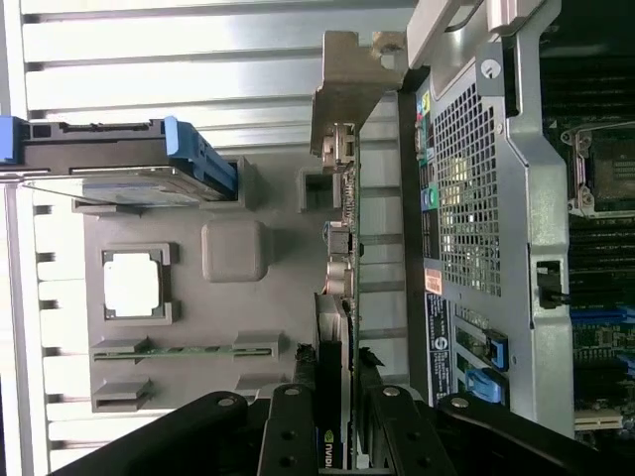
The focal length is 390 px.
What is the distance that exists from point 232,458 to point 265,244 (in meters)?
0.113

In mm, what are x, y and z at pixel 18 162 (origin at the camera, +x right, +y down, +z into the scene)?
(-131, -35, 169)

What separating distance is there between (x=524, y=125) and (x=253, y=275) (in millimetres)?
141

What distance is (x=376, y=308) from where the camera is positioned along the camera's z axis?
0.331m

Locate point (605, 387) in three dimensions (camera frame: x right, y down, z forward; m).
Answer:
(0.234, 0.117, 0.313)

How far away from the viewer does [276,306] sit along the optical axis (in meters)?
0.324

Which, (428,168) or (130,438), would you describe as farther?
(428,168)

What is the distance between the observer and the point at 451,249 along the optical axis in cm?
25.3

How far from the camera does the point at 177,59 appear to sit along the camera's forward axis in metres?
0.328

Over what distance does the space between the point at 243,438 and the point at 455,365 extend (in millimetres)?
252

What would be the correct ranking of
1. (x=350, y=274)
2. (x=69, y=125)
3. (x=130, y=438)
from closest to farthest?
(x=130, y=438) < (x=350, y=274) < (x=69, y=125)

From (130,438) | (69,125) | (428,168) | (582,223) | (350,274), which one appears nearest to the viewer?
(130,438)

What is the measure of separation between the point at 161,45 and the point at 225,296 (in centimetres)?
21.9

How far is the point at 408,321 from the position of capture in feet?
1.032

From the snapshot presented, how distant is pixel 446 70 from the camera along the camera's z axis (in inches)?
10.26

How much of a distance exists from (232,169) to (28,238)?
197 millimetres

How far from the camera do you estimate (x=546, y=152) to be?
165 millimetres

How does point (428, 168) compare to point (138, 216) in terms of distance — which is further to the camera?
point (138, 216)

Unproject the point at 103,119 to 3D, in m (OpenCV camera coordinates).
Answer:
(-0.181, -0.105, 0.329)

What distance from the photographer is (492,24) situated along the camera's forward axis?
171 millimetres

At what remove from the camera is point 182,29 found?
327mm

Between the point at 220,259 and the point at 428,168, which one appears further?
the point at 428,168

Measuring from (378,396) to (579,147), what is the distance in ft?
1.002
